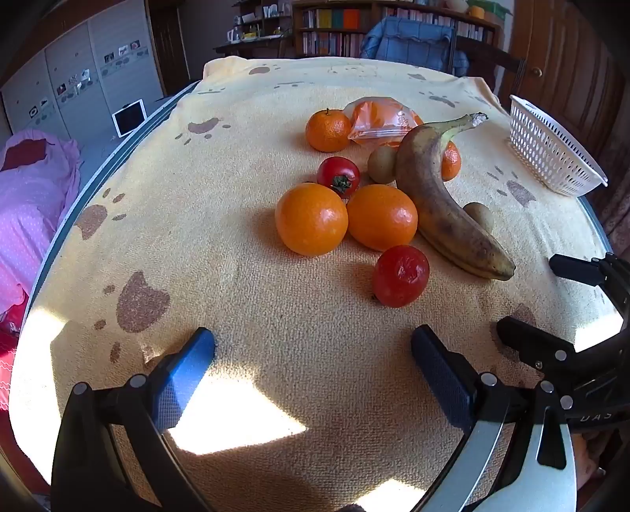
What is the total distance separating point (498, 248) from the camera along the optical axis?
110 millimetres

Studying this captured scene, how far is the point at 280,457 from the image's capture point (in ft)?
0.25

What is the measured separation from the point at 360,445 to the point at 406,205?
123 mm

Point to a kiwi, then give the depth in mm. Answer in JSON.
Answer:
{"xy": [479, 214], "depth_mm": 128}

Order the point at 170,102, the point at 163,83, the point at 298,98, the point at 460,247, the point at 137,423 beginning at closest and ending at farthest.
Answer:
the point at 137,423
the point at 460,247
the point at 298,98
the point at 170,102
the point at 163,83

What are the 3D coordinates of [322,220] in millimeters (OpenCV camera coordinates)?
(5, -19, 115)

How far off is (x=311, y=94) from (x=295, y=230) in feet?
0.83

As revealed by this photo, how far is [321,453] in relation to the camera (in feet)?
0.26

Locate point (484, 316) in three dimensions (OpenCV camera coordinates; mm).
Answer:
(98, 33, 111)

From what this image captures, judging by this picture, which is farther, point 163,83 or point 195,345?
point 163,83

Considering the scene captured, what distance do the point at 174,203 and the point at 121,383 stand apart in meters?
0.14

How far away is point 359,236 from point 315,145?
0.342 feet

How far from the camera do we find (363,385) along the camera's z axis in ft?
0.32

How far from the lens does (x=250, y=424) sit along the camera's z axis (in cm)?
8.6

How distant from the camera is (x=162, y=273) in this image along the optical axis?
0.423ft

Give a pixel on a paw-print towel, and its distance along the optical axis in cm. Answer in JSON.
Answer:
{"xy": [245, 299], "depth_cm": 12.1}

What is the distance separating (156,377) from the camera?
0.07m

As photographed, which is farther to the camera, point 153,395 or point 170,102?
point 170,102

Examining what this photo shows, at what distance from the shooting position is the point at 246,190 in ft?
0.56
